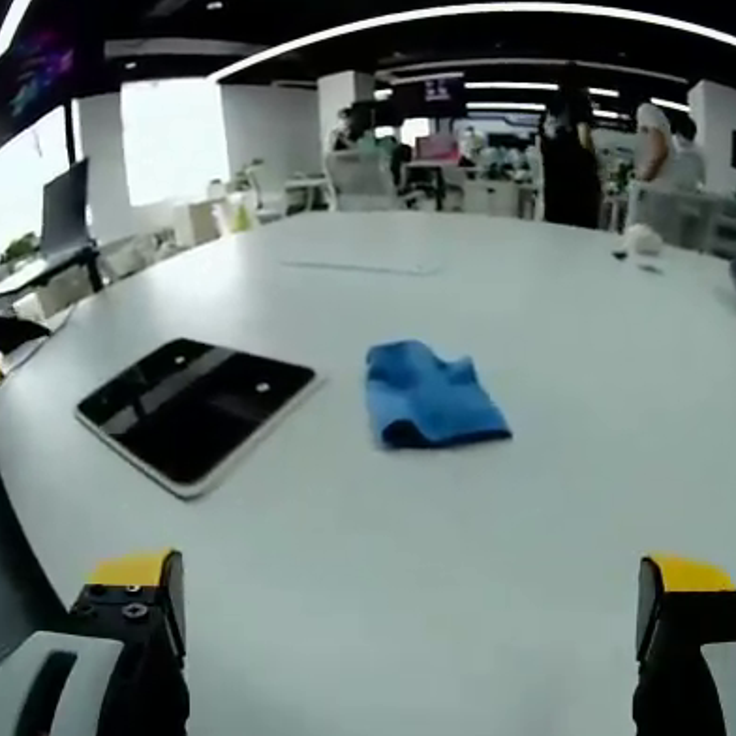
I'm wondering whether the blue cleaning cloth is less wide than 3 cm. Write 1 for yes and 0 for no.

0

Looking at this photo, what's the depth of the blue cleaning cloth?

27.3 cm.

